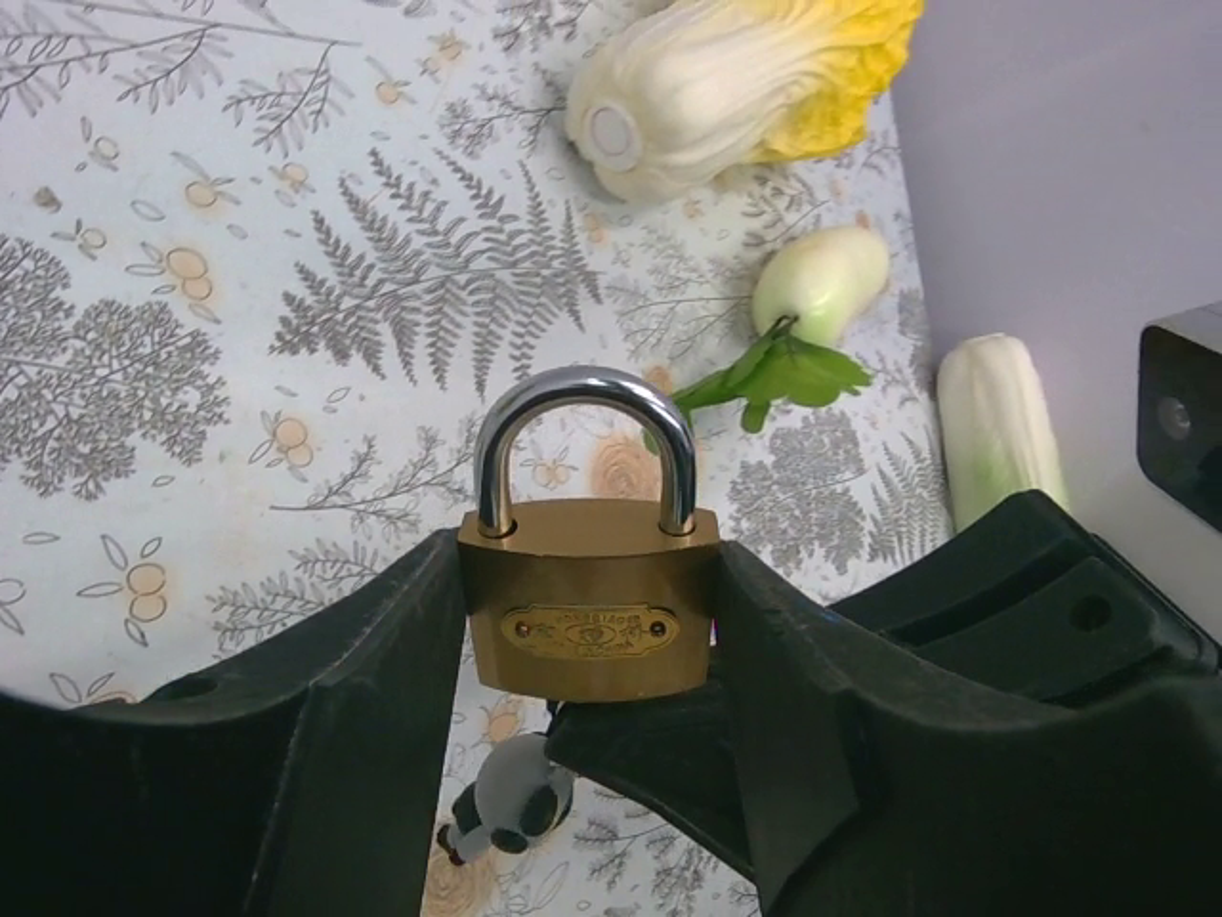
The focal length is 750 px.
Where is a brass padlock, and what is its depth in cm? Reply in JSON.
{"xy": [587, 591], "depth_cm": 12.8}
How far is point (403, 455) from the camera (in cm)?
27.2
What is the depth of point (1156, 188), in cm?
51.8
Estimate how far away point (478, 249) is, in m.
0.304
